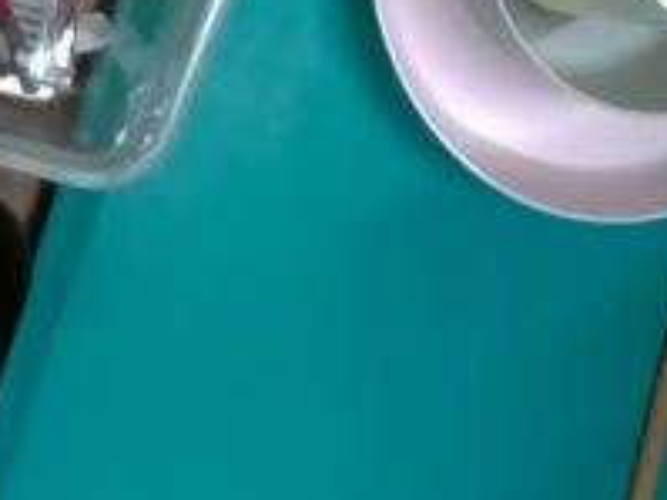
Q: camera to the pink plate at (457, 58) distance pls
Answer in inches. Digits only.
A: 14.8
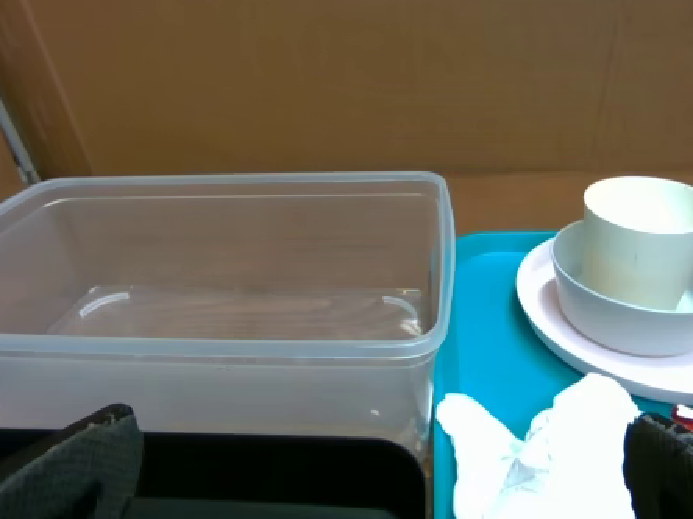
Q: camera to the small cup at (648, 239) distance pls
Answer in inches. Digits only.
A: 10.7
